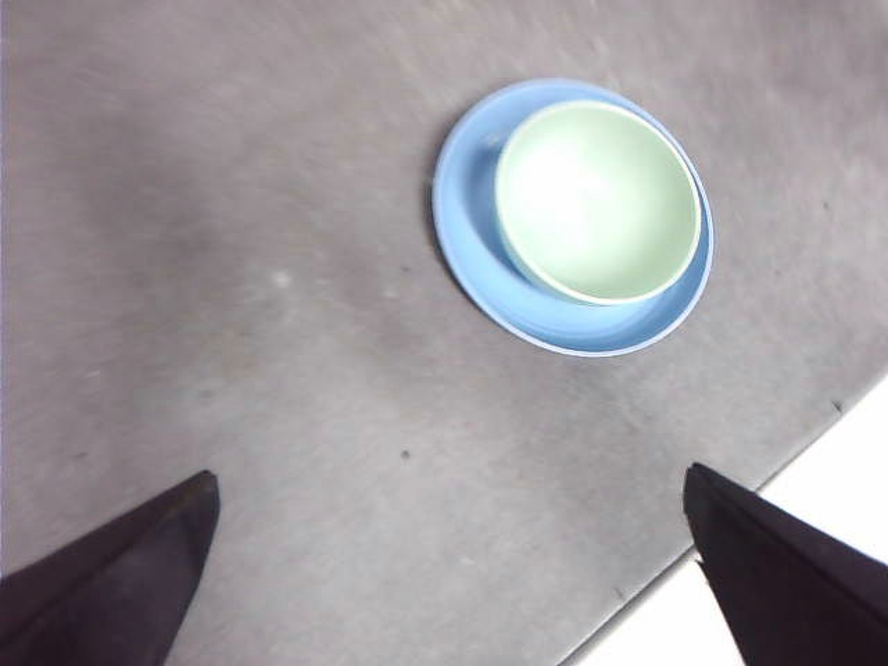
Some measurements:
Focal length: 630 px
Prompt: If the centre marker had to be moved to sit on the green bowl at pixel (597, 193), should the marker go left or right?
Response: right

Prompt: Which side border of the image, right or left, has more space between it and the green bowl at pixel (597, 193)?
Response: left

